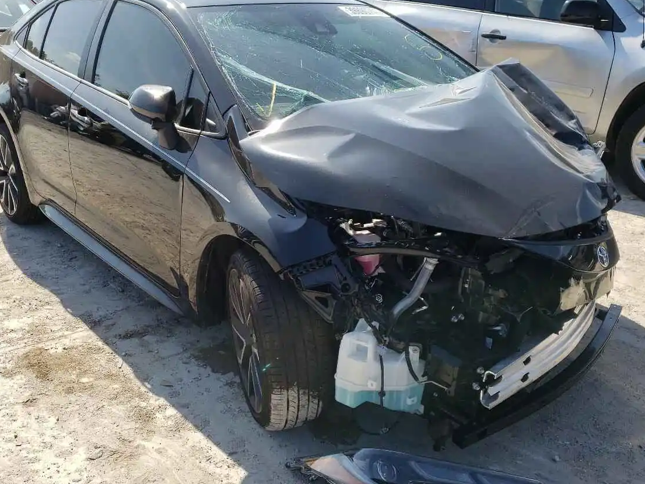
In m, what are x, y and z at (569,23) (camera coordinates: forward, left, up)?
(6.00, -1.98, 1.75)

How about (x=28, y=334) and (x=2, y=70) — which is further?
(x=2, y=70)

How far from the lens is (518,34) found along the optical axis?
6253mm

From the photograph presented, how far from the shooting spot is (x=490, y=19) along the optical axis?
648cm

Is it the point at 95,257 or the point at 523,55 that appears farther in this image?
the point at 523,55

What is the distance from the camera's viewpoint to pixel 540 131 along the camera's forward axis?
3.00 metres

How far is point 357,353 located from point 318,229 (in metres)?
0.46

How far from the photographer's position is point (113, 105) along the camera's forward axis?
3.73 metres

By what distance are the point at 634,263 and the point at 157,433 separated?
3.16 m

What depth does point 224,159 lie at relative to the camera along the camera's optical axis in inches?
118

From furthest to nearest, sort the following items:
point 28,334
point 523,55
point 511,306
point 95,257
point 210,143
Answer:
point 523,55
point 95,257
point 28,334
point 210,143
point 511,306

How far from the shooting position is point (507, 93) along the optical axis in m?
3.16

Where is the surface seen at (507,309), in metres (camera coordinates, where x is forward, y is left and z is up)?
(2.59, -0.64, -0.24)

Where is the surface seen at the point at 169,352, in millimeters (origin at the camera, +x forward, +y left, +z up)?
(3701, 766, -554)

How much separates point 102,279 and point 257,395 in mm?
1917

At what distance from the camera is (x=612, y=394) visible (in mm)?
3336

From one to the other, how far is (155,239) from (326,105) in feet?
3.52

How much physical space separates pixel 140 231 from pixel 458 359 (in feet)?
5.81

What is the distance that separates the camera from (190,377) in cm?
348

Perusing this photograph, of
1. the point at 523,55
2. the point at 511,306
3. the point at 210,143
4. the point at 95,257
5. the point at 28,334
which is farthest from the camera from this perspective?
the point at 523,55

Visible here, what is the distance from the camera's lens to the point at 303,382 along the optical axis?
2755 mm

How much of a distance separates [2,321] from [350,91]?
2.28 m

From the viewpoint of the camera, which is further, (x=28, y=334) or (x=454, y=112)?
(x=28, y=334)
